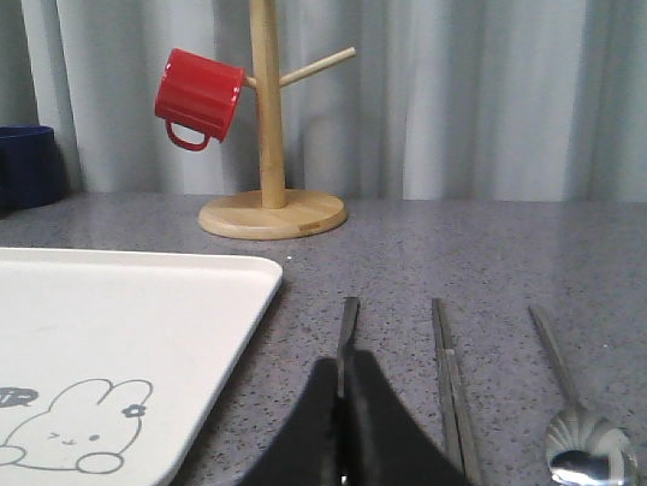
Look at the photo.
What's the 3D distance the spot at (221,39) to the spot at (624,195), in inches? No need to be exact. 18 in.
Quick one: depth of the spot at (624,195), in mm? 645 mm.
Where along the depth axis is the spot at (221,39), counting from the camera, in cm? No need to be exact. 64 cm.
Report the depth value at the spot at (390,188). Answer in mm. 679 mm.
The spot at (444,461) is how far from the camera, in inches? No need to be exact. 3 in.
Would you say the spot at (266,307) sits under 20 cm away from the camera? No.
